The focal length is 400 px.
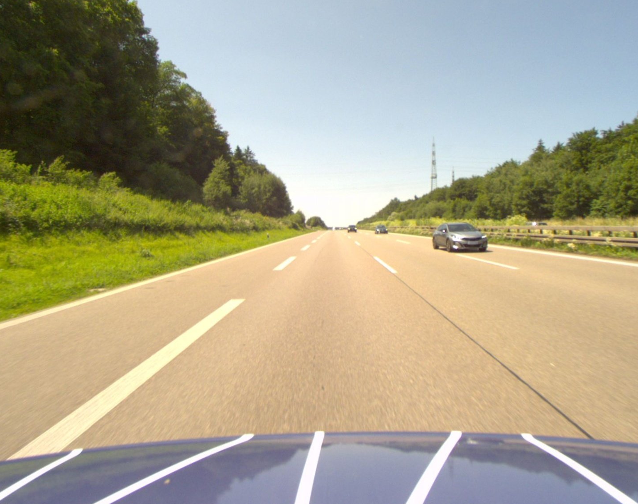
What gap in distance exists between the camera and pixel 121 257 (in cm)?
1859

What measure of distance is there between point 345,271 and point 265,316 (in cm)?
687

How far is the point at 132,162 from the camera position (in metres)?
44.0

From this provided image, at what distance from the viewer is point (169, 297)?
32.8 feet

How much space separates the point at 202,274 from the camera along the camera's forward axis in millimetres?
14676

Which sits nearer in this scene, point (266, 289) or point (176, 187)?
point (266, 289)

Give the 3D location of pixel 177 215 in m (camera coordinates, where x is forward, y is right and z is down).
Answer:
(30.50, -10.75, -2.81)

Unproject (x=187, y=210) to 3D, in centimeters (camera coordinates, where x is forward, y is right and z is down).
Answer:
(3689, -1212, -389)

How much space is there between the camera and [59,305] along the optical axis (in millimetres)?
9459

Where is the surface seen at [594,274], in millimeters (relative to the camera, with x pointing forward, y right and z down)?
(11490, 7825, 624)

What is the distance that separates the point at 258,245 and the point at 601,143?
78.3m

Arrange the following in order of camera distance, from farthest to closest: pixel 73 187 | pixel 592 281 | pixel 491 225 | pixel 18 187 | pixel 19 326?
pixel 491 225
pixel 73 187
pixel 18 187
pixel 592 281
pixel 19 326

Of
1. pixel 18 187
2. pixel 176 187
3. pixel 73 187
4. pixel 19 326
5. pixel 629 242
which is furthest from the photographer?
pixel 176 187

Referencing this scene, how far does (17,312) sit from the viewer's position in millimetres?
8589

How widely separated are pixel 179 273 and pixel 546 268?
520 inches

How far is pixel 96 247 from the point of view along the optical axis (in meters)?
18.1

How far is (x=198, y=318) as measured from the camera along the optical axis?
7611 mm

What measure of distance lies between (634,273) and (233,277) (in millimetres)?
11980

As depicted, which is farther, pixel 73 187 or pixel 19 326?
pixel 73 187

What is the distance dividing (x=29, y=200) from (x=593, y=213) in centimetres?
7102

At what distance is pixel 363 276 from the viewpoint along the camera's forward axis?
12.7 m

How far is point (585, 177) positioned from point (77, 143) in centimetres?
7312

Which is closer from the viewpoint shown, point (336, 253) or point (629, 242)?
point (629, 242)
